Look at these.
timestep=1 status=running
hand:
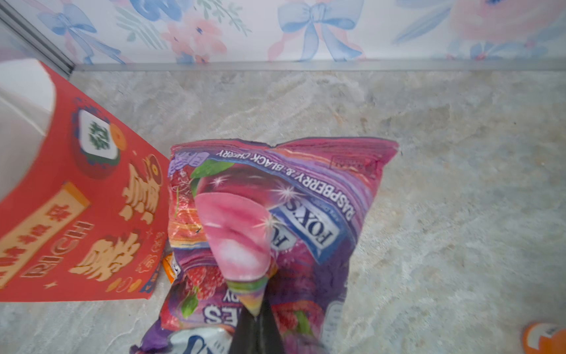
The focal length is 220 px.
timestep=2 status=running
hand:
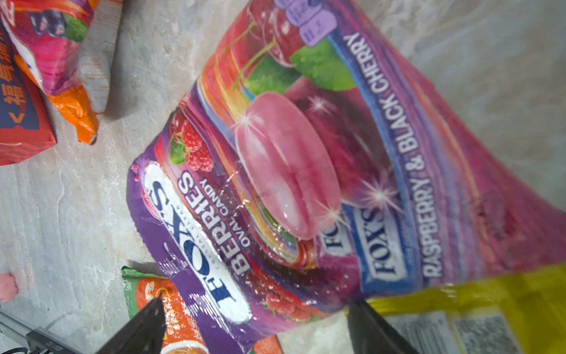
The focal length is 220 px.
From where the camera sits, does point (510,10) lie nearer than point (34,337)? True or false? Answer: true
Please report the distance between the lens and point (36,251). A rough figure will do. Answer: about 26 centimeters
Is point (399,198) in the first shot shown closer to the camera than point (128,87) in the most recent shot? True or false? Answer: false
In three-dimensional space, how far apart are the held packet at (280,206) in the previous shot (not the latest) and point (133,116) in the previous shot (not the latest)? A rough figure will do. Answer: about 53 centimeters
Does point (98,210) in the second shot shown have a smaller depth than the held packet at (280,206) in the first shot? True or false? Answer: false
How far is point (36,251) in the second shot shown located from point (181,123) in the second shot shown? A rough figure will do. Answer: about 36 centimeters
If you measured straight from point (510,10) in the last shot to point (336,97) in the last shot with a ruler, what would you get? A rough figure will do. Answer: about 6 centimeters
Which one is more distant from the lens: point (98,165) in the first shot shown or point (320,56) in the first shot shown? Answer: point (320,56) in the first shot shown
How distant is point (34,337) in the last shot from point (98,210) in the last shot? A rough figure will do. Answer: about 35 centimeters
